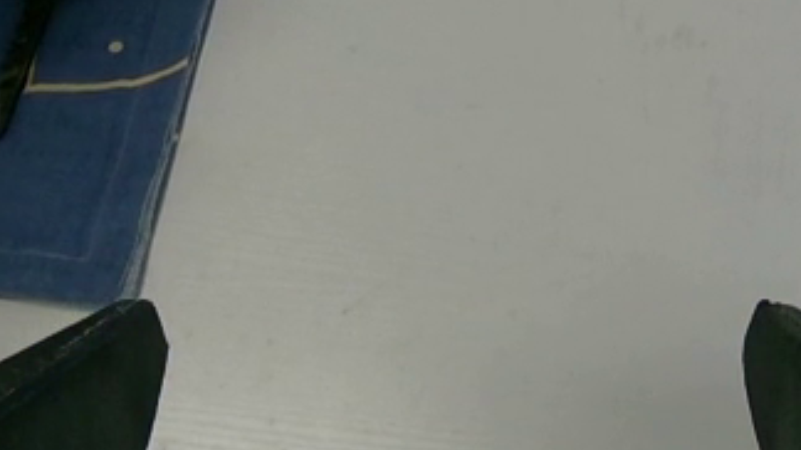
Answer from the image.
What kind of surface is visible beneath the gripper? It is a flat, plain, whitish-grey surface.
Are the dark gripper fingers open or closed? Open
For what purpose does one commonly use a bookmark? To keep one's place while reading
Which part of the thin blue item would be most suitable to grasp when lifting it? Its exposed edge
To get my fingers lined up with the point at (30, 35), which way and how far do I move sideways? 213 mm left.
Along the gripper's pointing direction, would the point at (30, 35) lie beyond a 200 mm advance? Yes.
